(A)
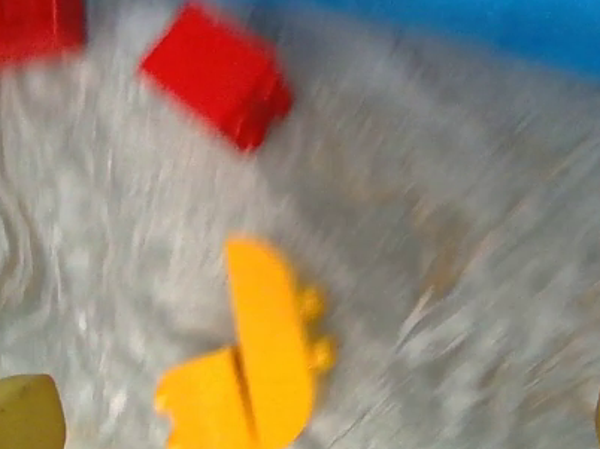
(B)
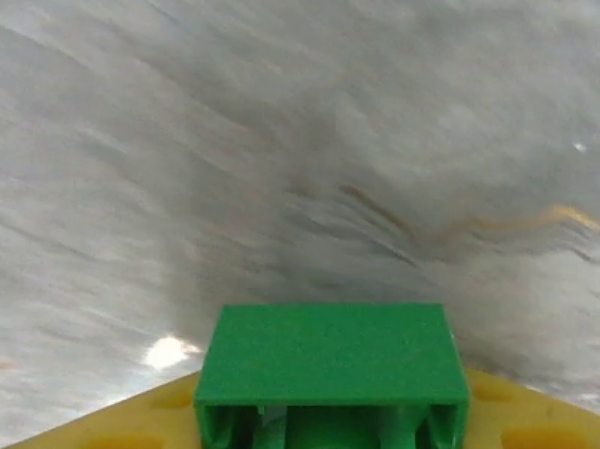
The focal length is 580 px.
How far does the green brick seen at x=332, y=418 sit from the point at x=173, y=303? 1.3 inches
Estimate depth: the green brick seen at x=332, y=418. 3.2 inches
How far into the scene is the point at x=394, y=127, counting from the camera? 3.3 inches
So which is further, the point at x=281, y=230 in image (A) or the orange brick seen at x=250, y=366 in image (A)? The point at x=281, y=230 in image (A)
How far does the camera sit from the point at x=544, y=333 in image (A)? 7.4 inches
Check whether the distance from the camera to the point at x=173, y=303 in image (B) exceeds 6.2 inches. No
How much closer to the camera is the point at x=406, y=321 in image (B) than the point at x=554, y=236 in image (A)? 4.3 inches
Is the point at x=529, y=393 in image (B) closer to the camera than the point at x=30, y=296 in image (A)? Yes
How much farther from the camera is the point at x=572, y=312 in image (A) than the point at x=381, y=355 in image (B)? 4.4 inches
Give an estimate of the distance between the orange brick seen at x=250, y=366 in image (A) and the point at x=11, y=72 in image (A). 6.3 inches
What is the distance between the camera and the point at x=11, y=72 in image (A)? 9.4 inches
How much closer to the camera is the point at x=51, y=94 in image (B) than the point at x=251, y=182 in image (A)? 5.0 inches
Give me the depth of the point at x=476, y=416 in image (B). 3.0 inches
